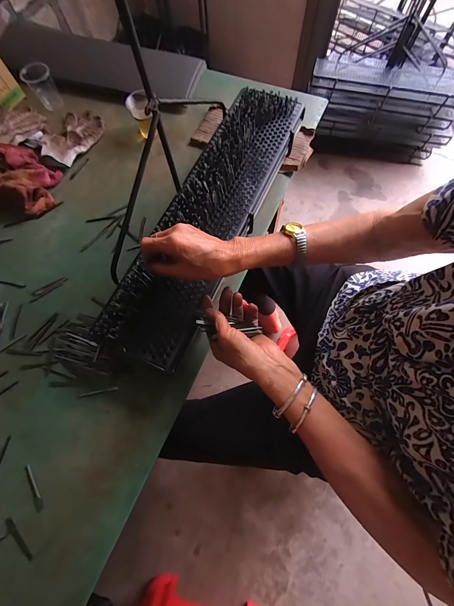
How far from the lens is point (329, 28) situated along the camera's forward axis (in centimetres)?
122.6

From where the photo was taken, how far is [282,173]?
0.583 metres

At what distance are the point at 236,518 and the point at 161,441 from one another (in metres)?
0.695

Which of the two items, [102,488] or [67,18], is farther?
[67,18]

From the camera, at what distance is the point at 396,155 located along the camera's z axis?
4.403 feet

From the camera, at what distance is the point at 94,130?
639 millimetres

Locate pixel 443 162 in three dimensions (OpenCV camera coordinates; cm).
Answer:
(126.1, -81.6, 152.0)

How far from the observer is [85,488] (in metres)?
0.392

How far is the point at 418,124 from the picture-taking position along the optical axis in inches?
46.48

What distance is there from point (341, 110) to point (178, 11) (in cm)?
80.4

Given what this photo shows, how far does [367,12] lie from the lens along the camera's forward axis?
144.3cm

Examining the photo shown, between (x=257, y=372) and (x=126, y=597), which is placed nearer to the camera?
(x=257, y=372)

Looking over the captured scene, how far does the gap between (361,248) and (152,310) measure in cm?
32.7

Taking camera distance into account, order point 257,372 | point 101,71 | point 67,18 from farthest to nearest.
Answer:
1. point 67,18
2. point 101,71
3. point 257,372

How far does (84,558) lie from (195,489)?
606mm

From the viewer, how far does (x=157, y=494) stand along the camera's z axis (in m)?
0.857

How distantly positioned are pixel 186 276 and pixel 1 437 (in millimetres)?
401

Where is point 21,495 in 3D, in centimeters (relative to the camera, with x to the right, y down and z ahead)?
(-30.7, 28.8, 38.9)

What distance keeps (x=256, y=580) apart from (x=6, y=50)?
5.440ft

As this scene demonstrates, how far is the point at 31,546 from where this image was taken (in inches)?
14.54

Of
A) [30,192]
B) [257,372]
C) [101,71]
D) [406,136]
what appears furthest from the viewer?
[406,136]

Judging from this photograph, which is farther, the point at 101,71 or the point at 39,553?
the point at 101,71

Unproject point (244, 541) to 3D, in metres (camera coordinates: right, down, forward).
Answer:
(0.059, 0.787, 0.860)
